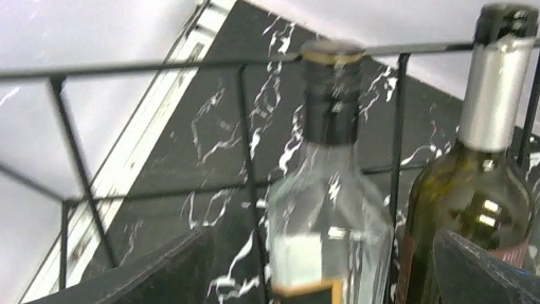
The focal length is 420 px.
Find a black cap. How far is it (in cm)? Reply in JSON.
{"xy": [500, 19], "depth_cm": 19.5}
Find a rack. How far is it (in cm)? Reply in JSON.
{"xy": [55, 77], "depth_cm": 18.8}
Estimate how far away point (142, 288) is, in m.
0.092
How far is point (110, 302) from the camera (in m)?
0.080
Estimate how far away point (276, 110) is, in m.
0.405
